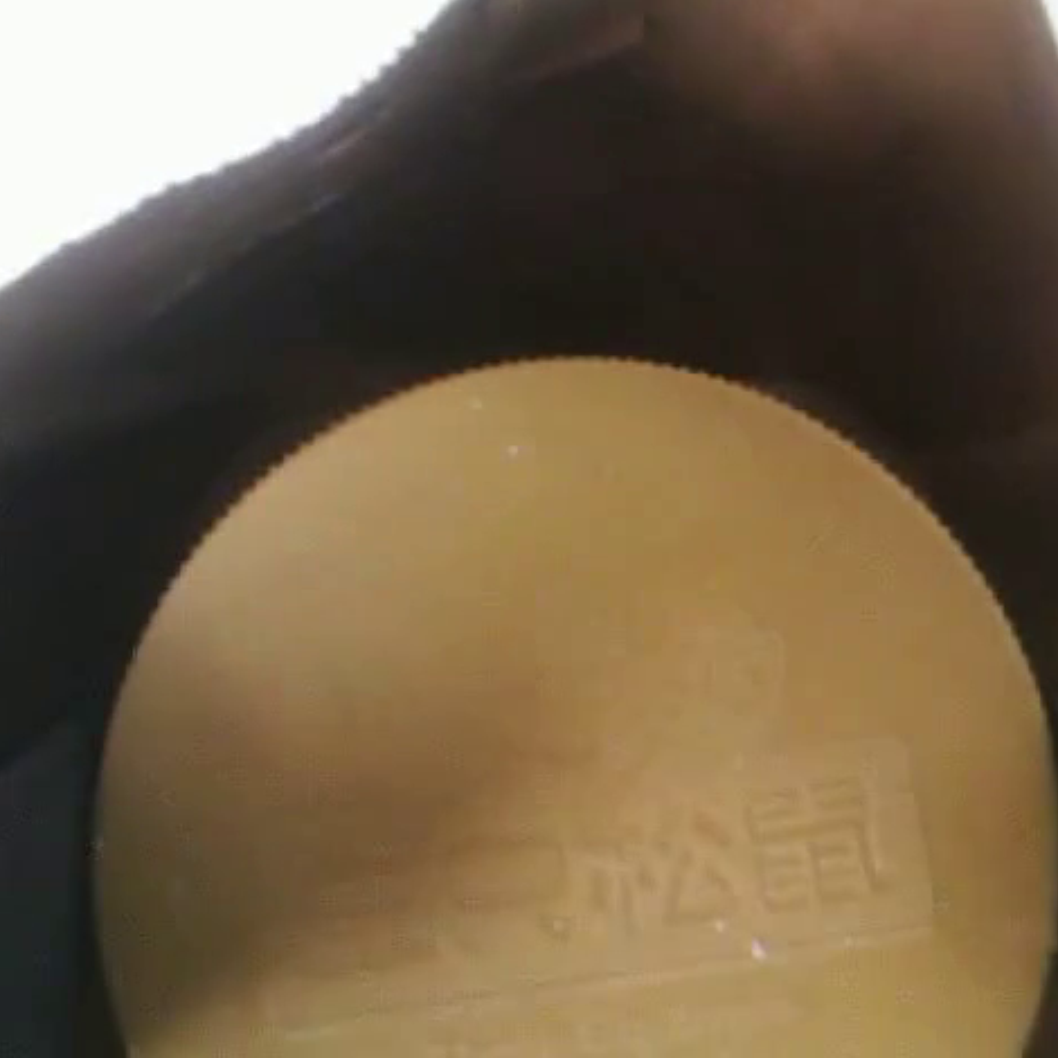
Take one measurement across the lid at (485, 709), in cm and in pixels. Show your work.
Actual span ≈ 8.6 cm
Edge pixels: (118, 709), (1041, 709)
Span in the image = 1041 − 118 = 923 px
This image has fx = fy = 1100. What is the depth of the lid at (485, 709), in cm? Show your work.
Distance = focal length × actual span / span in the image = 1100 × 8.6 / 923 = 10.2 cm
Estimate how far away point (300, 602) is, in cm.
10.2
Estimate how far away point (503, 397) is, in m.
0.11
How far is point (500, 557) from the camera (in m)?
0.10
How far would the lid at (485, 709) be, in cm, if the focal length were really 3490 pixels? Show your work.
Distance = focal length × actual span / span in the image = 3490 × 8.6 / 923 = 32.5 cm
